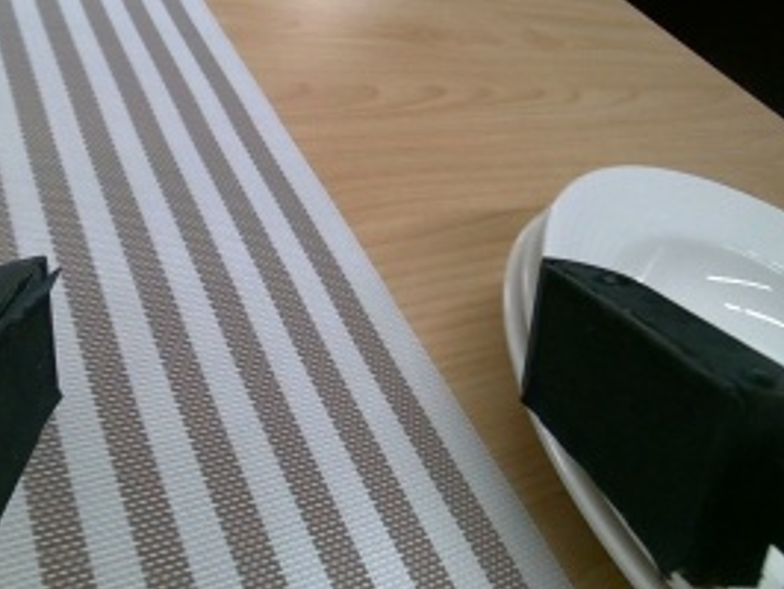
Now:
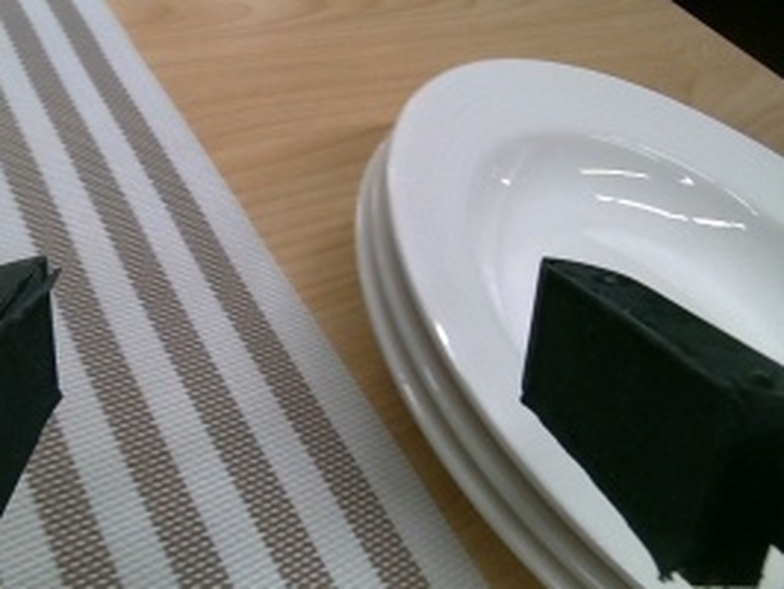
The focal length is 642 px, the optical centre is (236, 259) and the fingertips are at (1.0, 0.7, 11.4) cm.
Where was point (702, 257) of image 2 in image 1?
out of view
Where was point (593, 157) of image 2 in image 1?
[721, 265]
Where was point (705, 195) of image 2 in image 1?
out of view
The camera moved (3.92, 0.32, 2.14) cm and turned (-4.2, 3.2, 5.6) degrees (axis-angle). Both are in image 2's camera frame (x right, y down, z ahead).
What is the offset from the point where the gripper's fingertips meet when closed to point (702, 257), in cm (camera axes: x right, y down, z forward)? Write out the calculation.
Match in image 1: out of view, so can't triangulate
Depth by eye ≈ 23.3 cm
Right of the camera ≈ 17.1 cm
Down from the camera ≈ -0.1 cm
Offset = (right, down, depth) − fingertips = (17.1, -0.1, 23.3) − (1.0, 0.7, 11.4) = (16.1, -0.8, 11.9) cm
If I closed now, would that point be between the fingertips? no
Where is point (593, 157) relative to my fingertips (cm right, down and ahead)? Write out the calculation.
Match in image 1: (721, 265)
Lens distortion: small
Without the rotation = (721, 265) rotated by (4.2, -3.2, -5.6) degrees = (665, 175)
Disparity in x = 665 − 593 = 72 px
Pixels from centre = 665 − 236 = 429 px
Depth = (focal length × move right − pixels from centre × move ahead) / disparity = (642 × 3.92 − 429 × 2.14) / 72 = (2516.64 − 918.06) / 72 = 1598.58 / 72 = 22.2 cm
Right of the camera ≈ 12.5 cm
Down from the camera ≈ -3.6 cm
Offset = (right, down, depth) − fingertips = (12.5, -3.6, 22.2) − (1.0, 0.7, 11.4) = (11.5, -4.3, 10.8) cm
If I closed now, would that point be between the fingertips? no
